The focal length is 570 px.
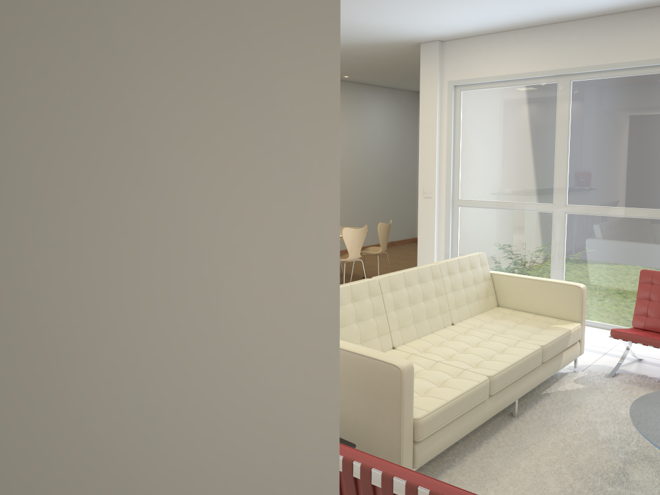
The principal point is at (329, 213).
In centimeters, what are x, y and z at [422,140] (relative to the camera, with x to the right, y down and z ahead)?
(115, -92, 712)

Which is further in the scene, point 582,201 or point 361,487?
point 582,201

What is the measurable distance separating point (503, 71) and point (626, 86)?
4.25 ft

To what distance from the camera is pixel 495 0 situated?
205 inches

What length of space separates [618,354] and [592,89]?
2.65m

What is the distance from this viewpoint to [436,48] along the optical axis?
6.90m

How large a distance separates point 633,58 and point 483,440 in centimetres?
405

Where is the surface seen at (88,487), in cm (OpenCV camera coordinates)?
(-7, 8, 18)

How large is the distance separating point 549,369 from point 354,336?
1.55m

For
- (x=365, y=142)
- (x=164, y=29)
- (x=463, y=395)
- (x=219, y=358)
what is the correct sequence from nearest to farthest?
(x=164, y=29) < (x=219, y=358) < (x=463, y=395) < (x=365, y=142)

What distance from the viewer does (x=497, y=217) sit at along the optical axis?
667cm

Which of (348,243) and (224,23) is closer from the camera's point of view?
(224,23)

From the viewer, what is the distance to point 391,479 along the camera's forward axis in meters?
1.69

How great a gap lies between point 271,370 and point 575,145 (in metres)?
6.40

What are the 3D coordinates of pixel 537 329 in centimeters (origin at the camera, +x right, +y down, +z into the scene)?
(161, 90, 443)

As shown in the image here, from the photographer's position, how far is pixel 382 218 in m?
11.4

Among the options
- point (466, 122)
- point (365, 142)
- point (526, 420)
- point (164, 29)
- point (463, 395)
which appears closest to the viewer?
point (164, 29)

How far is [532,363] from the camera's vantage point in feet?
12.8

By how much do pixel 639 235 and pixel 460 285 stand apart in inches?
88.1

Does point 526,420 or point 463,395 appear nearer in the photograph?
point 463,395

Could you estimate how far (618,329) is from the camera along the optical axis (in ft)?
15.0

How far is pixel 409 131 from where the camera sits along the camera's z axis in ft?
39.1

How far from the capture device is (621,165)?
5.73m
